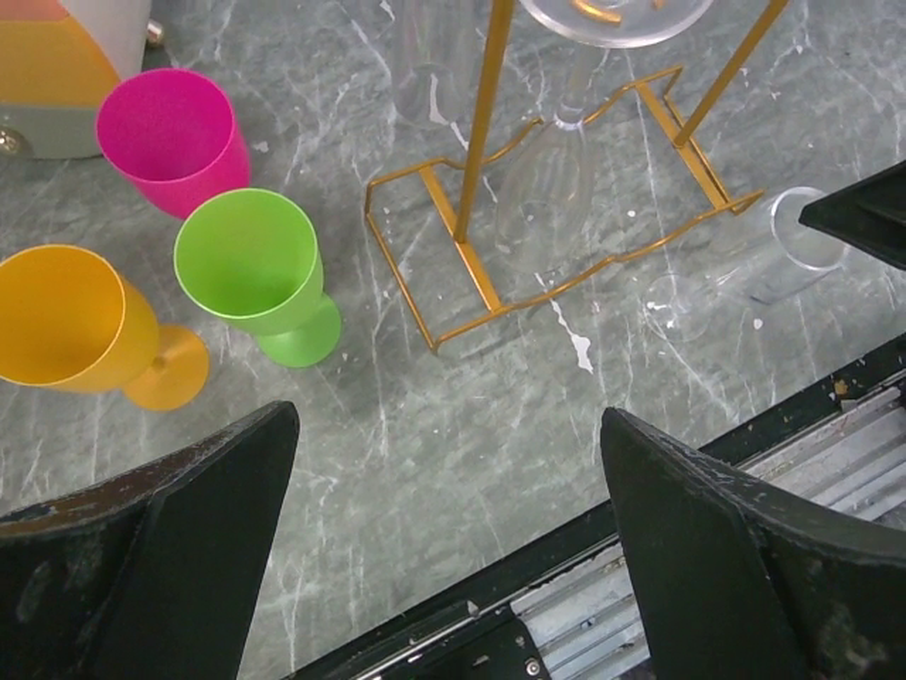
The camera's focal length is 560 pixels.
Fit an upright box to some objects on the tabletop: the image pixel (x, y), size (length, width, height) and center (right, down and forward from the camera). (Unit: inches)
green plastic goblet: [249, 258], [3.3, 3.3, 6.5], [-5.2, -1.3, 16.1] in

